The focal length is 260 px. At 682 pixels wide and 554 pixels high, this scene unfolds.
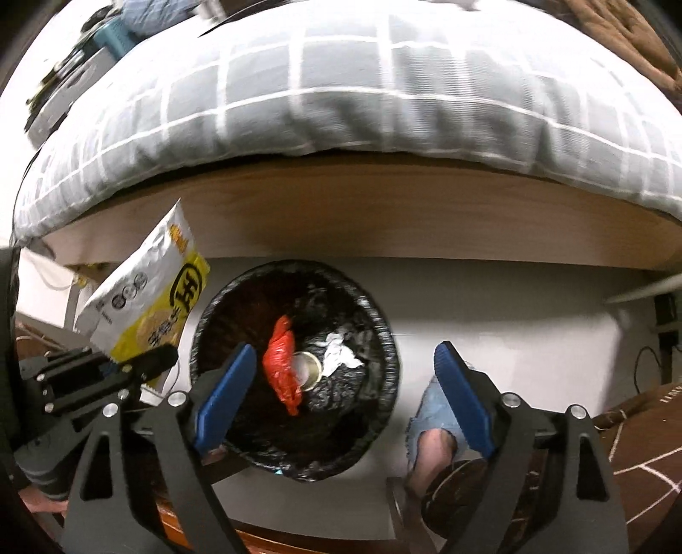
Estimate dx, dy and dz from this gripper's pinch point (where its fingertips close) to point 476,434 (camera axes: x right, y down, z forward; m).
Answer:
(0.041, 0.014, -0.062)

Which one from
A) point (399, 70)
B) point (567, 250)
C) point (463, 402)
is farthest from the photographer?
point (567, 250)

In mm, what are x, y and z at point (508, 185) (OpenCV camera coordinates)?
(132, -76, 176)

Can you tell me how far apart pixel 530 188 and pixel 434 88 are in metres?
0.130

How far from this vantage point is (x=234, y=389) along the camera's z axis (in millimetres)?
86

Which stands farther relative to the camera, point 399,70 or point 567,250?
point 567,250

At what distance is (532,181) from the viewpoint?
0.164 meters

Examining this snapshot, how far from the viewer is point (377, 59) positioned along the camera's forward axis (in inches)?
4.05

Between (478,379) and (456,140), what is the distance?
0.125 metres

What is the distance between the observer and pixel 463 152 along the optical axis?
5.27 inches

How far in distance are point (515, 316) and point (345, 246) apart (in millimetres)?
439

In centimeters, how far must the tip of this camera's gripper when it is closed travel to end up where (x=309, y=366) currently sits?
40.3

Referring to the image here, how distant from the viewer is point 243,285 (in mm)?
342

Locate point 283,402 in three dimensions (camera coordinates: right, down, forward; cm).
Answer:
(-11.5, 22.4, 42.6)

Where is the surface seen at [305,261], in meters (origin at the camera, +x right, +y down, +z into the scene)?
(-0.054, -0.021, 0.336)

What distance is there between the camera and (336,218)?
25.6 cm

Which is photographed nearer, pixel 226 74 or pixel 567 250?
pixel 226 74

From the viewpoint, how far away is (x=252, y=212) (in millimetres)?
248

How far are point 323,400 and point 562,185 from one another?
517mm

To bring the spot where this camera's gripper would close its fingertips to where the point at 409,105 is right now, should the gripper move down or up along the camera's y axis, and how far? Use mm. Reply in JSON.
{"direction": "up", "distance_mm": 128}

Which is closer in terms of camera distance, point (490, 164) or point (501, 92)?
point (501, 92)

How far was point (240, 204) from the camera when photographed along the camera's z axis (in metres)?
0.232

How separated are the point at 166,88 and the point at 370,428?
1.226ft

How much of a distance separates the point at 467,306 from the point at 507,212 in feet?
1.149

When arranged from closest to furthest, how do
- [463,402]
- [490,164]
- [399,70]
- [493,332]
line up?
[463,402], [399,70], [490,164], [493,332]

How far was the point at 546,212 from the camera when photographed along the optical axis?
19.8 centimetres

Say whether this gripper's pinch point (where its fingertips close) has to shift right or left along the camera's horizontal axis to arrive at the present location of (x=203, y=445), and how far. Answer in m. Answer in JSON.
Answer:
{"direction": "left", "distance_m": 0.043}
